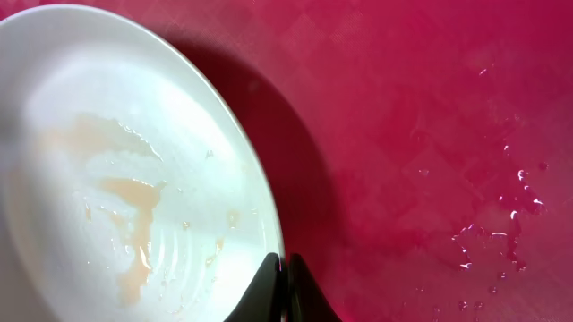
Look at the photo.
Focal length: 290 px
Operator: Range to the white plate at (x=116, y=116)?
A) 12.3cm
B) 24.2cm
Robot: A
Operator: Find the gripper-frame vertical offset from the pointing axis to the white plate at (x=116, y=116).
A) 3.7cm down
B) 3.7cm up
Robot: B
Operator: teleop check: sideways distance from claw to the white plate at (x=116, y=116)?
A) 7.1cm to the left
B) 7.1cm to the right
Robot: A
